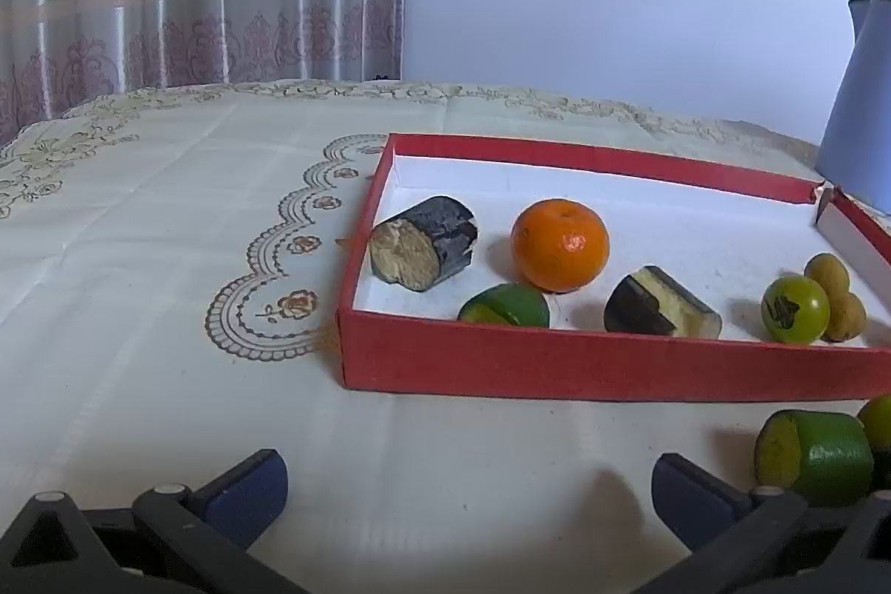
From the viewpoint of this photo, the small orange at [558, 239] is 23 centimeters away.
The small orange at [558, 239] is roughly 4 centimeters across.
As the crow flies, the red box at [731, 208] to the green tomato at [793, 302] is 15 centimeters.
